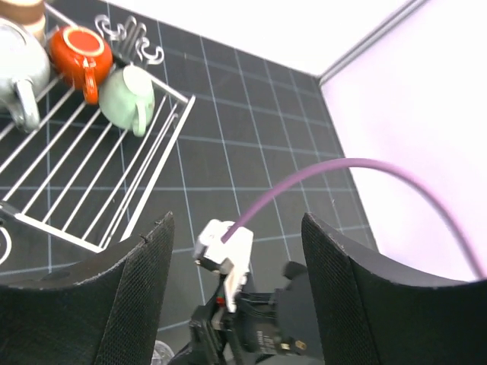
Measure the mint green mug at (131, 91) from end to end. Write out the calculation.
Real size: about 9.2 cm
Edge pixels: (115, 125), (142, 69)
Size in the image = sqrt((142 - 115)^2 + (125 - 69)^2) = 62 px
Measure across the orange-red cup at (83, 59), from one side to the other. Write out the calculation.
Real size: about 7.8 cm
Edge pixels: (65, 79), (103, 40)
Size in the image = sqrt((103 - 65)^2 + (79 - 40)^2) = 54 px
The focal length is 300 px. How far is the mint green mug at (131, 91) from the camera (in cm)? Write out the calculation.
Distance from the camera = focal length * real size / size in the image = 300 * 9.2 / 62 = 44.5 cm
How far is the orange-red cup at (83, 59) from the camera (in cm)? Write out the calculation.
Distance from the camera = focal length * real size / size in the image = 300 * 7.8 / 54 = 43.3 cm
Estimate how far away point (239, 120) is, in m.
0.69
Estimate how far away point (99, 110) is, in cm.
49.3
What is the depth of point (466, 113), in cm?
72.1
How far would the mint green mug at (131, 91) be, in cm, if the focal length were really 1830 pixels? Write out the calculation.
Distance from the camera = focal length * real size / size in the image = 1830 * 9.2 / 62 = 271.5 cm
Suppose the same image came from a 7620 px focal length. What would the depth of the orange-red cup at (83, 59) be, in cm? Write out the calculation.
Distance from the camera = focal length * real size / size in the image = 7620 * 7.8 / 54 = 1100.7 cm
